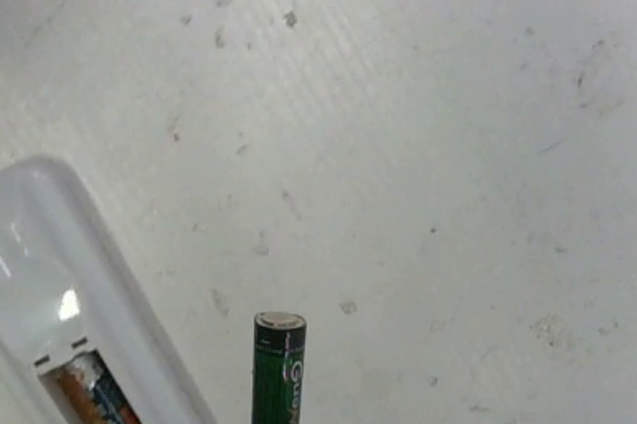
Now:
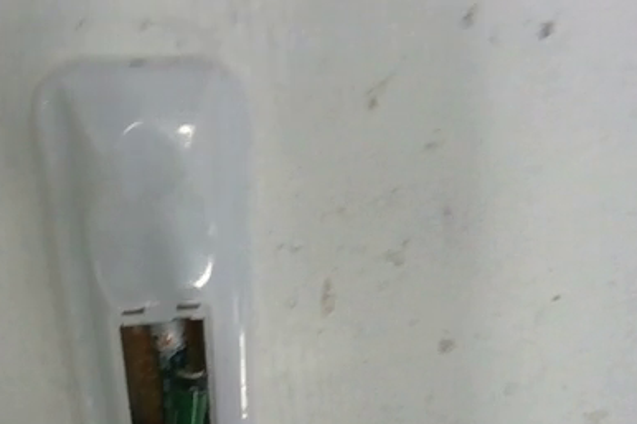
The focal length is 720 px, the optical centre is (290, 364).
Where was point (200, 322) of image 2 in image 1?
[96, 352]
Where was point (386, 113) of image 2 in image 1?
[191, 139]
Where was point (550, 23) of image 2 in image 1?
[291, 13]
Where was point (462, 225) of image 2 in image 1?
[305, 200]
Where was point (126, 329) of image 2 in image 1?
[45, 376]
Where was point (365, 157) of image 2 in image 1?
[192, 179]
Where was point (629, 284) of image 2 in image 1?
[502, 191]
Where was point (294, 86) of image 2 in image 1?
[109, 150]
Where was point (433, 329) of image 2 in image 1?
[327, 296]
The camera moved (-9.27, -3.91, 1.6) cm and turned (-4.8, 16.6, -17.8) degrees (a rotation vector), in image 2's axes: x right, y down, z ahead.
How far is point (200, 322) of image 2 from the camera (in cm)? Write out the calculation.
Same point in image 1: (96, 352)
Lens distortion: small
Without the rotation = (96, 352) rotated by (4.8, -16.6, 17.8) degrees = (-128, 184)
Parallax in x = -128 − 200 = -328 px
Pixels from centre = -128 − 290 = -418 px
Depth = (focal length × move right − pixels from centre × move ahead) ÷ parallax = (720 × (-9.27) − (-418) × 1.6) ÷ (-328) = (-6674.4 − (-668.8)) ÷ (-328) = -6005.6 ÷ (-328) = 18.3 cm
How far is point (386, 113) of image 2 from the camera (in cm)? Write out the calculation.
Same point in image 1: (191, 139)
Lens distortion: small
Without the rotation = (191, 139) rotated by (4.8, -16.6, 17.8) degrees = (55, -4)
Parallax in x = 55 − 386 = -331 px
Pixels from centre = 55 − 290 = -235 px
Depth = (focal length × move right − pixels from centre × move ahead) ÷ parallax = (720 × (-9.27) − (-235) × 1.6) ÷ (-331) = (-6674.4 − (-376)) ÷ (-331) = -6298.4 ÷ (-331) = 19.0 cm
